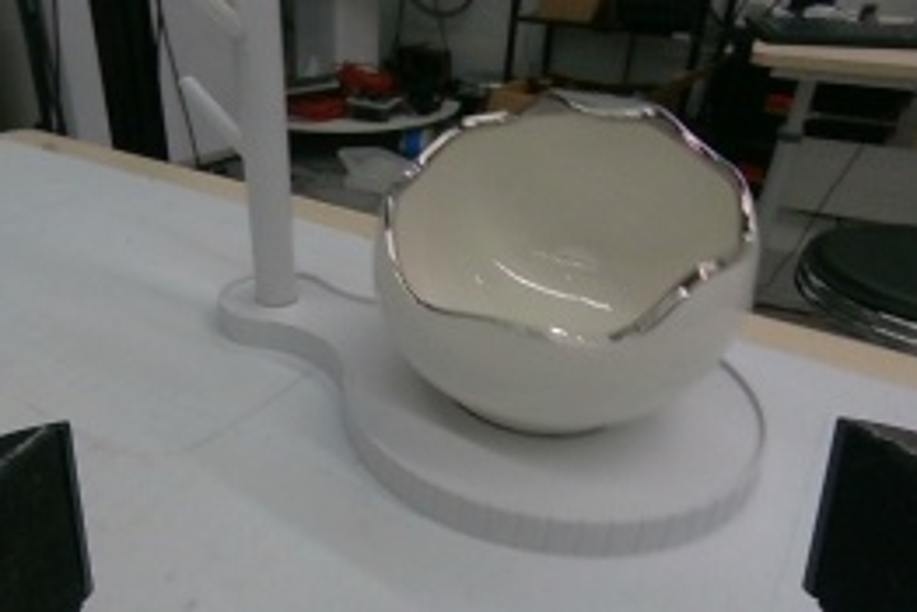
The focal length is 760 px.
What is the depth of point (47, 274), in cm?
43.1
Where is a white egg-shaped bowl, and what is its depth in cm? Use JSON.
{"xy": [568, 264], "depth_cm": 32.0}
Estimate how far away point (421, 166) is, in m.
0.297
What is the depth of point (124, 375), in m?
0.341
